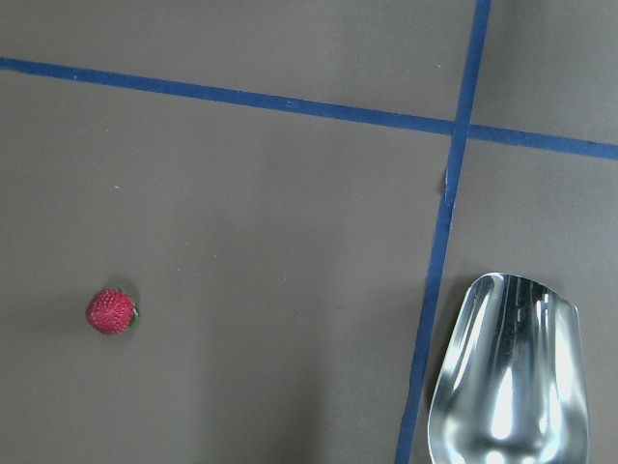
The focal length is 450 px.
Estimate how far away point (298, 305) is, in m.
0.324
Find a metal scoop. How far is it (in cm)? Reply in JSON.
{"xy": [509, 405], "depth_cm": 29.2}
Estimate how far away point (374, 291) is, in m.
0.319
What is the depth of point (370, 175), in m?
0.318
